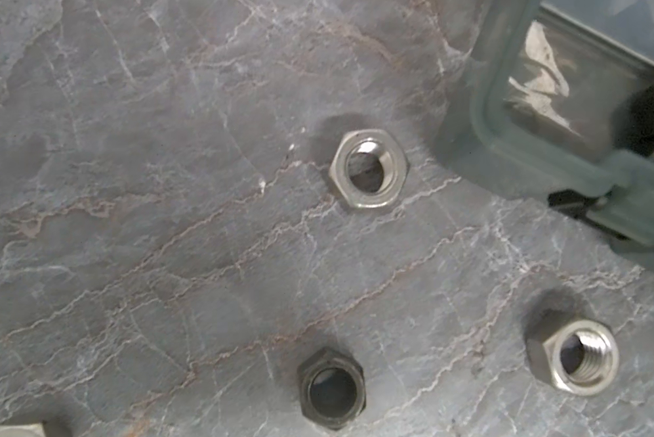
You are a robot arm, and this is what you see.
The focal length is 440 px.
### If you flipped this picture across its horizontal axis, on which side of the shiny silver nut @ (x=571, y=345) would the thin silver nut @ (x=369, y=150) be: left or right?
left

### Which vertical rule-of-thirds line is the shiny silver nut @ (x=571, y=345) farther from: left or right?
left

